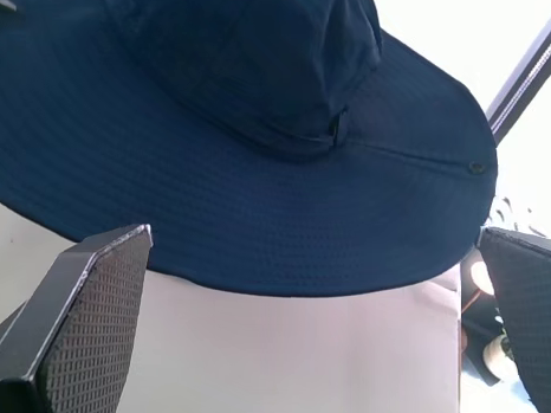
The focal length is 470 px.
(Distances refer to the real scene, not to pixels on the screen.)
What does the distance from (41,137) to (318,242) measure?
0.113m

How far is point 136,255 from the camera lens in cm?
9.2

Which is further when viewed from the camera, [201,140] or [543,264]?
[201,140]

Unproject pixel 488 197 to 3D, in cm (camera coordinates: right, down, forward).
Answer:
(10.9, -0.5, 24.4)

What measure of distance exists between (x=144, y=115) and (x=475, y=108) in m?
0.187

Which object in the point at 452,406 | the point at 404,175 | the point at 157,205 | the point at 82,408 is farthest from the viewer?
the point at 452,406

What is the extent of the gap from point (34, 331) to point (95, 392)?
1.7 centimetres

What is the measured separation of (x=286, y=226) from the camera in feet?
0.623

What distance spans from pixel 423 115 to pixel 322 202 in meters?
0.097

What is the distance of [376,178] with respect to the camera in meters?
0.234

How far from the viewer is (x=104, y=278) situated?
75 mm

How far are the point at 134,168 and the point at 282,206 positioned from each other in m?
0.062

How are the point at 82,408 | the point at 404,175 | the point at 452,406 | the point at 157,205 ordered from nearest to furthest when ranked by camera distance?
the point at 82,408
the point at 157,205
the point at 404,175
the point at 452,406

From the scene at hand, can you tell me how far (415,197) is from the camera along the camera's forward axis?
234mm

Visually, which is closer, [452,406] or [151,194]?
[151,194]

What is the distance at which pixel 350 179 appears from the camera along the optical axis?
228mm

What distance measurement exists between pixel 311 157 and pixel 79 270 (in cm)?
16.5

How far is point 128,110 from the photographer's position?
0.617 feet

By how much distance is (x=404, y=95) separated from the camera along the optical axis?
0.270m

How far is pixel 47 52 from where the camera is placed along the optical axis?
0.625ft

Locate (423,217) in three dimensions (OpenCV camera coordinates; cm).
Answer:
(7.1, 0.5, 22.7)

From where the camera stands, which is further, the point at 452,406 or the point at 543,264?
the point at 452,406

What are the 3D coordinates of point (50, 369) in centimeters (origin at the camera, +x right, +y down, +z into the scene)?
(-2.9, 2.1, 5.8)
